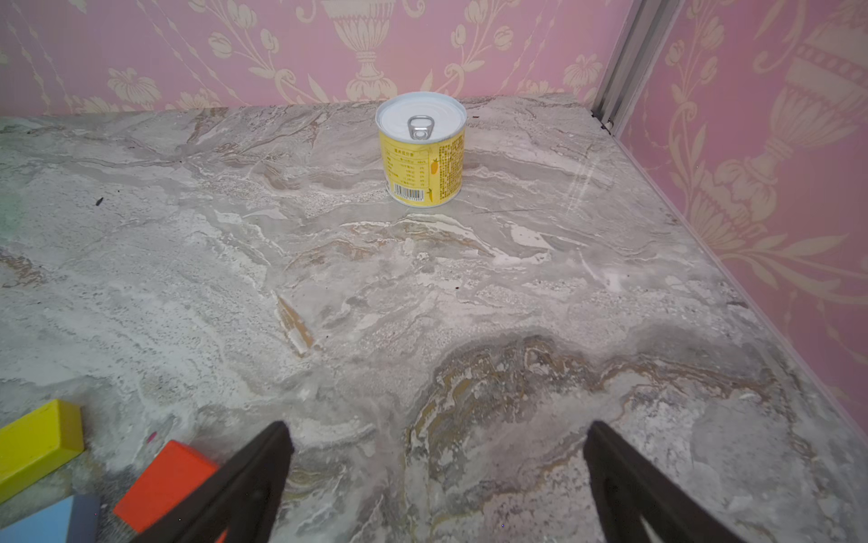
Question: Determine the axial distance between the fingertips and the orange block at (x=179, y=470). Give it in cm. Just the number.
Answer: 2.3

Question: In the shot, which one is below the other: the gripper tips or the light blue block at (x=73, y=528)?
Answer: the light blue block at (x=73, y=528)

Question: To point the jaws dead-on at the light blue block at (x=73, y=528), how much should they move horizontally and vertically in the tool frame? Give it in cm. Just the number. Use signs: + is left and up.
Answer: 15.3, -6.3

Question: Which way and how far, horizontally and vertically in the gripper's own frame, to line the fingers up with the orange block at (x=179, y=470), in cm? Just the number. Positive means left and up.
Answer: 11.8, -5.3

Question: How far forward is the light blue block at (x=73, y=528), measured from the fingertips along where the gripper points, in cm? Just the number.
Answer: 0.6

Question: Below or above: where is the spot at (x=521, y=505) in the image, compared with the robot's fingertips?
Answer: below

